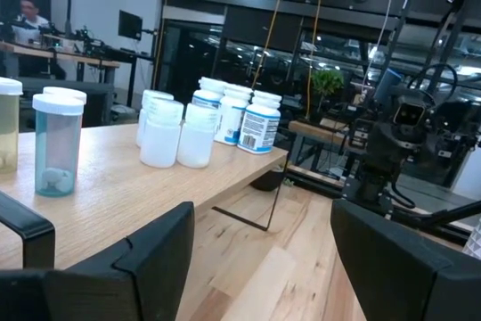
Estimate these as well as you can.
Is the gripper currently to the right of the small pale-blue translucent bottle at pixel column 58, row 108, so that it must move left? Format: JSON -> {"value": true}
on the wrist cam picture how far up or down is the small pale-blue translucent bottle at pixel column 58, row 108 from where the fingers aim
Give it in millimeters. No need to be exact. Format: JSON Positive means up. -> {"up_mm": 29}
